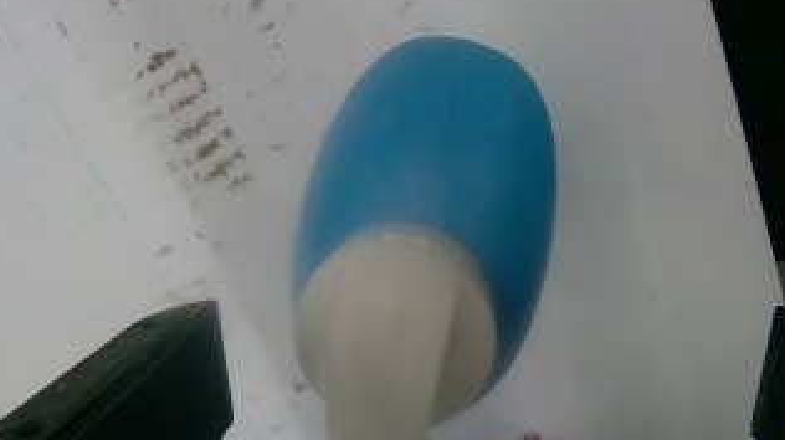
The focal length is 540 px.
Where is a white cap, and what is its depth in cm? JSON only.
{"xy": [396, 324], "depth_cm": 7.9}
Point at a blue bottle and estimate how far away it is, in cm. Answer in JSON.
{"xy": [426, 229], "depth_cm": 8.9}
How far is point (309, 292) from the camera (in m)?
0.087
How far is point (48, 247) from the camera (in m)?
0.290
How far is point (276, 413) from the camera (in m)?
0.314
